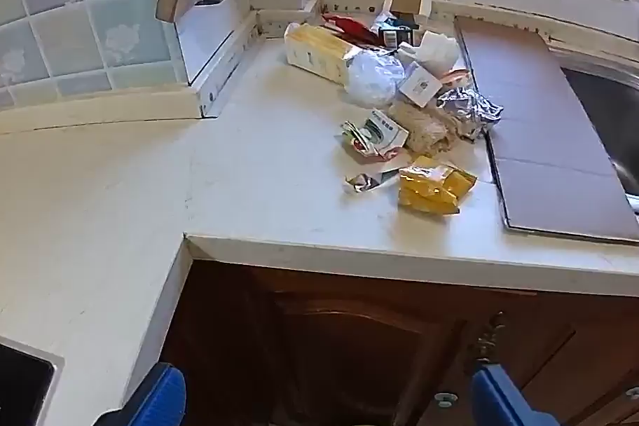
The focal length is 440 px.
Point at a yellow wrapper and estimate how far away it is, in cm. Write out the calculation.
Location: (433, 186)
Endpoints: (425, 212), (442, 163)
Size in the image = √((442 - 425)² + (212 - 163)²) = 52 px
Real size ≈ 5.4 cm
Depth = focal length × real size / size in the image = 440 × 5.4 / 52 = 45.7 cm
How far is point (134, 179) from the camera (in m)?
0.50
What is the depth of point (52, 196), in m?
0.48
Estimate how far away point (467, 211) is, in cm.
44.6
